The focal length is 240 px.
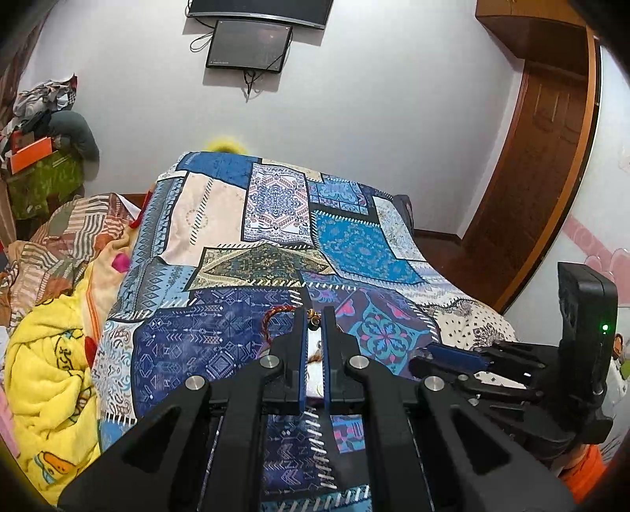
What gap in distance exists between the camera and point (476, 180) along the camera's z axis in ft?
5.748

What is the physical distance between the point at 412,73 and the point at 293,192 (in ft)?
4.147

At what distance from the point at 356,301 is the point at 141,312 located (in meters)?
0.298

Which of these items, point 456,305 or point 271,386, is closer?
point 271,386

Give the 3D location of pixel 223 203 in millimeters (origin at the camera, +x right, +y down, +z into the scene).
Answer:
(-222, -123, 546)

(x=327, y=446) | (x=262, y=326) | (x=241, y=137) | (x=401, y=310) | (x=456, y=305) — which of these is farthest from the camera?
(x=241, y=137)

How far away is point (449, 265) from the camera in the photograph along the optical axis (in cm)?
178.7

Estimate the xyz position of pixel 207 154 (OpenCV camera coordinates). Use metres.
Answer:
(-0.319, -0.293, 0.621)

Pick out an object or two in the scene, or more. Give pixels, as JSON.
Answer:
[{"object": "red braided bracelet", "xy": [272, 321]}, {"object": "wooden door", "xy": [540, 158]}, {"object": "yellow blanket", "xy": [47, 366]}]

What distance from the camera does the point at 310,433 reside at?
0.608 feet

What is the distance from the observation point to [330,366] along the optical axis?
7.6 centimetres

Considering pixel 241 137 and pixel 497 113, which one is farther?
pixel 497 113

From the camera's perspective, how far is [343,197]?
0.723m

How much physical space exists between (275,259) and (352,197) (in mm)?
424

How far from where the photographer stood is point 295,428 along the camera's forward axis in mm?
187

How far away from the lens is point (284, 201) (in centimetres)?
63.1

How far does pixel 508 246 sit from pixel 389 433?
2.084 meters

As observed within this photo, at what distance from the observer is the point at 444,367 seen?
0.457 feet
